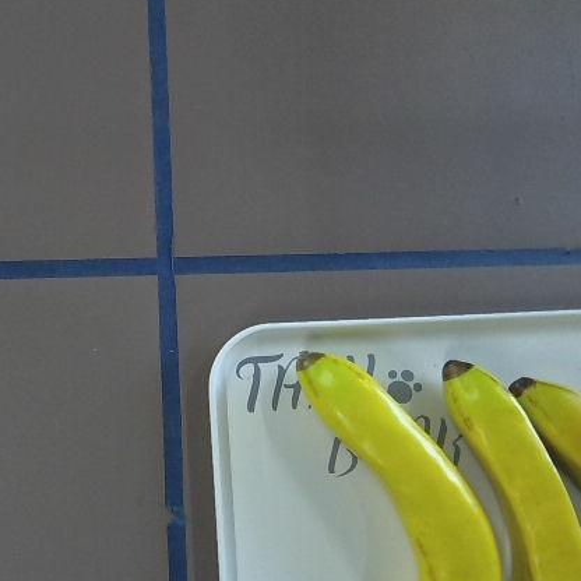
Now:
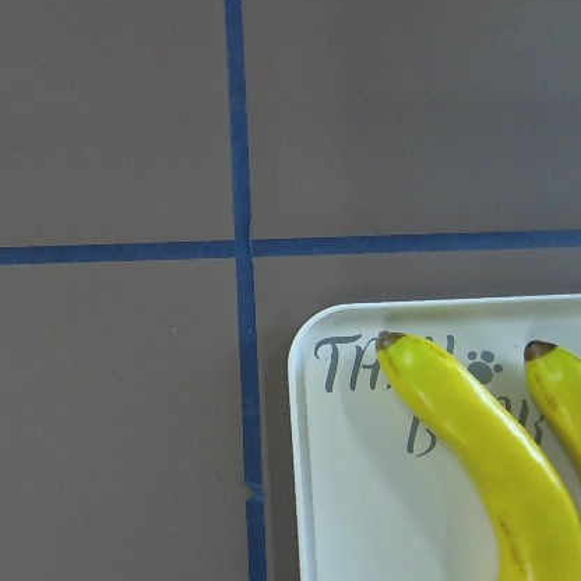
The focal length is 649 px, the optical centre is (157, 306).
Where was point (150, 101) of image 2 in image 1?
[70, 113]
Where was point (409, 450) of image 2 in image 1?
[331, 470]
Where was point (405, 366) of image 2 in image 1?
[324, 387]
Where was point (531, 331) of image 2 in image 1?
[449, 350]
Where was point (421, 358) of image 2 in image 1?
[339, 378]
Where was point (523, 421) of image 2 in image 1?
[441, 440]
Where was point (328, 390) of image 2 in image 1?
[250, 410]
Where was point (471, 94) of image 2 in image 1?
[392, 114]
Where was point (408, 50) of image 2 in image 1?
[331, 69]
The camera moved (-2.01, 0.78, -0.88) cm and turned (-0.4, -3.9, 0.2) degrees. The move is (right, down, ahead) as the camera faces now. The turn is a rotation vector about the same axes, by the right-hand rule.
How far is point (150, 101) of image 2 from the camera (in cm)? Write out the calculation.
Match in image 1: (70, 113)
Lens distortion: small
Without the rotation = (70, 113) rotated by (0.4, 3.9, -0.2) degrees = (114, 110)
Parallax in x = 114 - 150 = -36 px
Pixels from centre = 114 - 157 = -43 px
Depth = (focal length * move right - pixels from centre * move ahead) / parallax = (649 * (-2.01) - (-43) * (-0.88)) / (-36) = (-1304.49 - 37.84) / (-36) = -1342.33 / (-36) = 37.3 cm
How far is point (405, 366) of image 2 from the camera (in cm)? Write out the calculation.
Match in image 1: (324, 387)
Lens distortion: small
Without the rotation = (324, 387) rotated by (0.4, 3.9, -0.2) degrees = (372, 383)
Parallax in x = 372 - 405 = -33 px
Pixels from centre = 372 - 157 = 215 px
Depth = (focal length * move right - pixels from centre * move ahead) / parallax = (649 * (-2.01) - 215 * (-0.88)) / (-33) = (-1304.49 - (-189.2)) / (-33) = -1115.29 / (-33) = 33.8 cm
